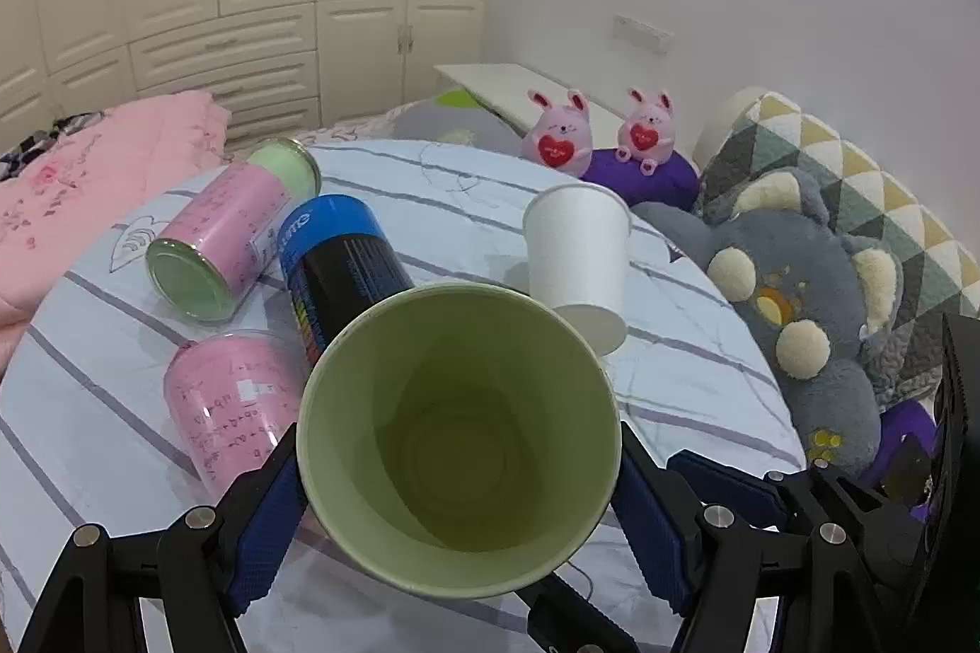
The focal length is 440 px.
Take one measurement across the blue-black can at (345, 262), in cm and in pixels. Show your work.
Actual span: about 5.7 cm
Edge pixels: (290, 294), (386, 240)
Span in pixels = sqrt((386 - 290)^2 + (294 - 240)^2) = 110 px
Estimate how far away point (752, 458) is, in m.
0.200
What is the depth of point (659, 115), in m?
0.701
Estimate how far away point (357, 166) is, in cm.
37.9
